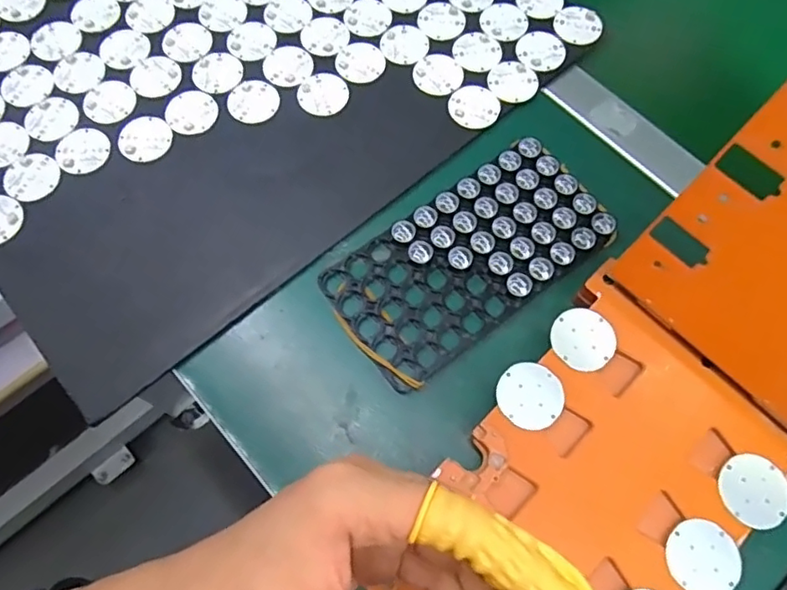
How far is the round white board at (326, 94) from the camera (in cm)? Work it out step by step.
Edges: (296, 94), (349, 94)
Physical size ≈ 4.2 cm
Size in pixels = 349 - 296 = 53 px
Focal length ≈ 580 px
Depth = focal length * physical size / size in pixels = 580 * 4.2 / 53 = 46.0 cm
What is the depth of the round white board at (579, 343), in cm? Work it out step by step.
Edges: (549, 338), (617, 339)
Physical size ≈ 4.2 cm
Size in pixels = sqrt((617 - 549)^2 + (339 - 338)^2) = 68 px
Depth = focal length * physical size / size in pixels = 580 * 4.2 / 68 = 35.8 cm
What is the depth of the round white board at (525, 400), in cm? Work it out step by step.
Edges: (495, 395), (565, 395)
Physical size ≈ 4.2 cm
Size in pixels = 565 - 495 = 70 px
Depth = focal length * physical size / size in pixels = 580 * 4.2 / 70 = 34.8 cm
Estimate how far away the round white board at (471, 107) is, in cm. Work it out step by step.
Edges: (447, 107), (501, 107)
Physical size ≈ 4.2 cm
Size in pixels = 501 - 447 = 54 px
Depth = focal length * physical size / size in pixels = 580 * 4.2 / 54 = 45.1 cm
